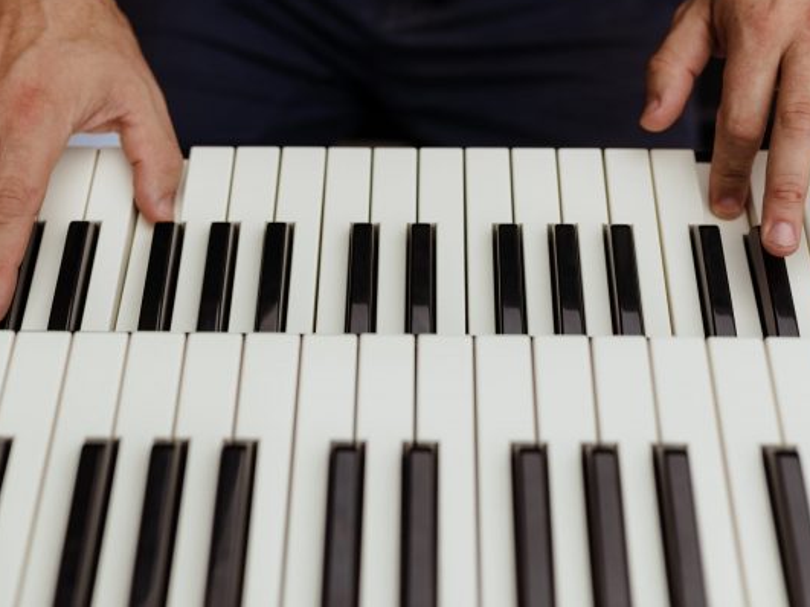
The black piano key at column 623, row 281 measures 1.3cm across.
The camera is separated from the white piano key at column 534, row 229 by 74.1cm.
